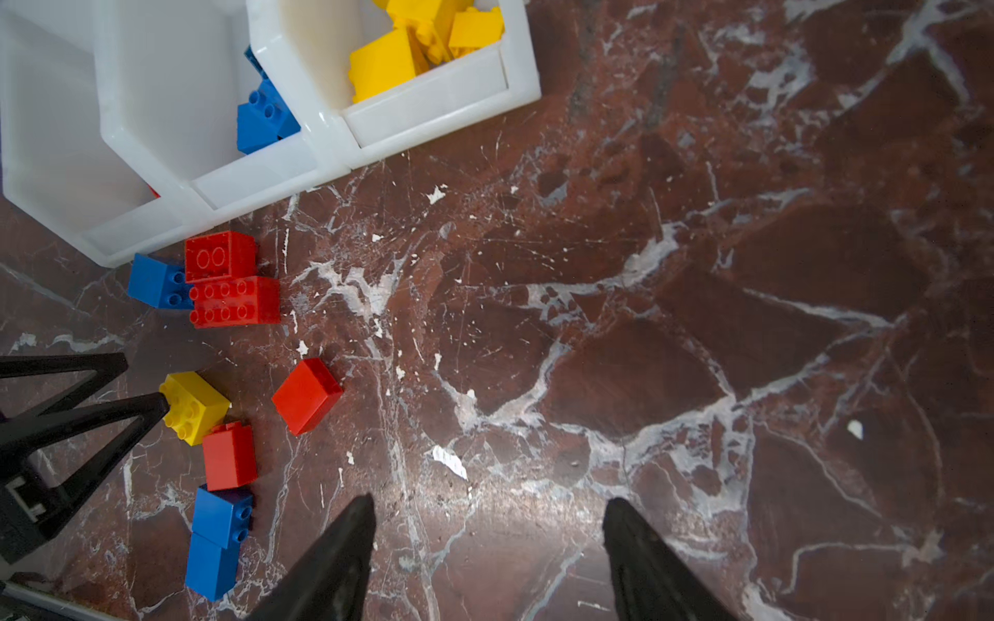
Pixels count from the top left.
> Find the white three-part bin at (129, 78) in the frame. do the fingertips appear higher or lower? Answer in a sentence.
In the frame, the fingertips appear lower than the white three-part bin at (129, 78).
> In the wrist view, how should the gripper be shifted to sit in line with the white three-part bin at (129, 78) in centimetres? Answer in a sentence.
To aim the arm at the white three-part bin, jog it 20.9 centimetres left and 11.1 centimetres up.
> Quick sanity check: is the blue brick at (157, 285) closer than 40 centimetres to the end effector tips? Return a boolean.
true
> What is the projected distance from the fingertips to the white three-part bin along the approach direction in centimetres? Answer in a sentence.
To be level with the white three-part bin, the gripper must still advance 18.6 centimetres.
